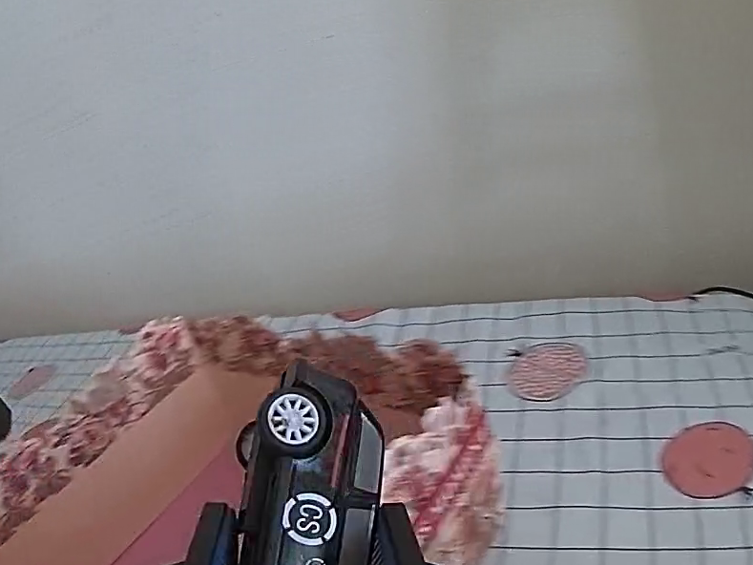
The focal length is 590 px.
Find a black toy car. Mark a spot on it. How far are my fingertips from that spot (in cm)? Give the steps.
Where the fingertips would meet: pixel (301, 527), depth ≈ 12.9 cm
Black toy car: pixel (310, 456), depth ≈ 11.1 cm
Forward = object depth - fingertip depth = 11.1 - 12.9 = -1.8 cm
Right of the fingertips ≈ 0.2 cm
Down from the fingertips ≈ -1.9 cm
Distance = √(forward² + right² + down²) = √((-1.8)² + 0.2² + (-1.9)²) = 2.6 cm
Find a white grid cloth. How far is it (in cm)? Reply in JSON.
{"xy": [596, 516], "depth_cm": 30.1}
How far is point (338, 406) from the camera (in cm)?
11.5
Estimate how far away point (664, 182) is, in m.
0.422
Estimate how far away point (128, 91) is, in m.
0.577
